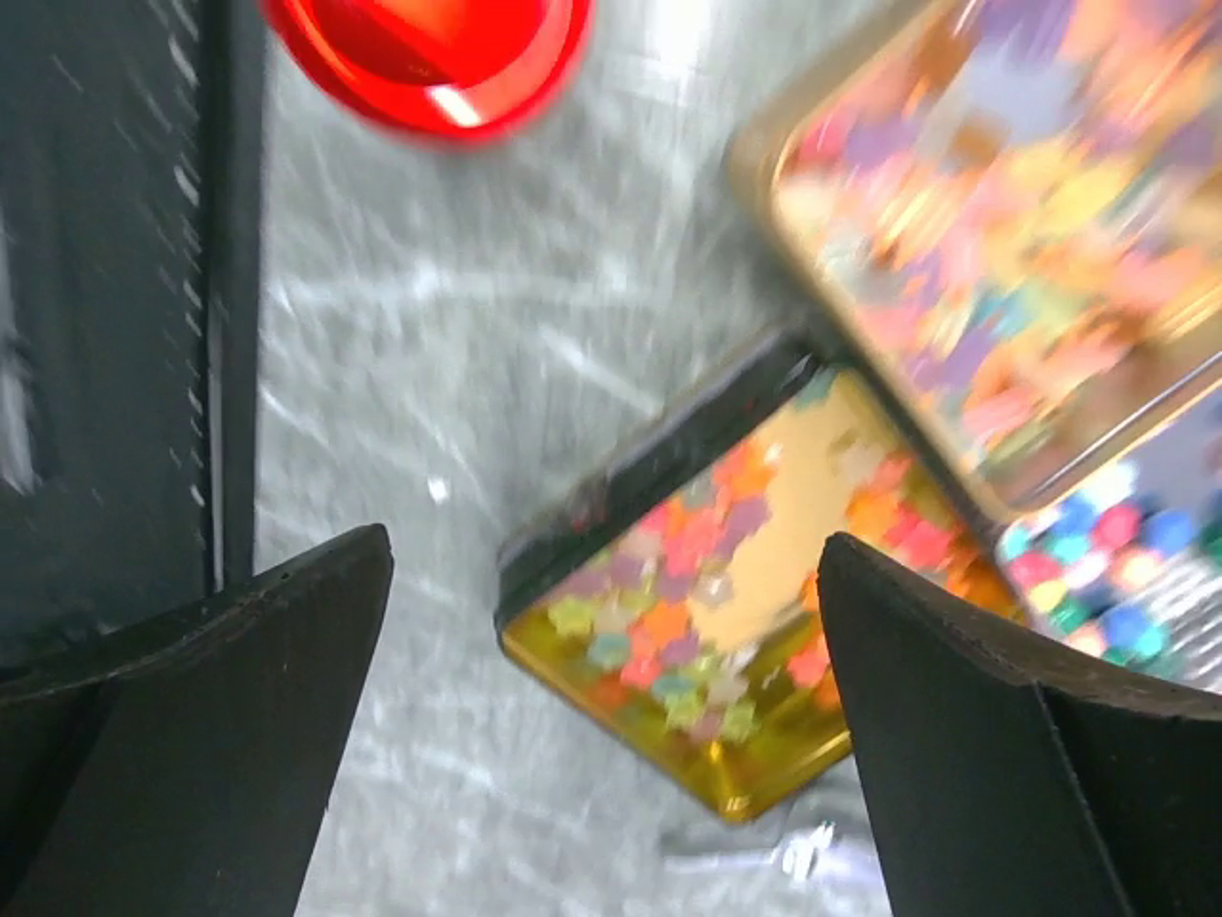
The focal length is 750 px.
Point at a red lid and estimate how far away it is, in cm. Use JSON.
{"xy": [451, 67], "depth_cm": 13.9}
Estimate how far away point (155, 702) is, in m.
0.078
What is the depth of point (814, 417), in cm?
31.9
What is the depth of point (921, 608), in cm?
10.7
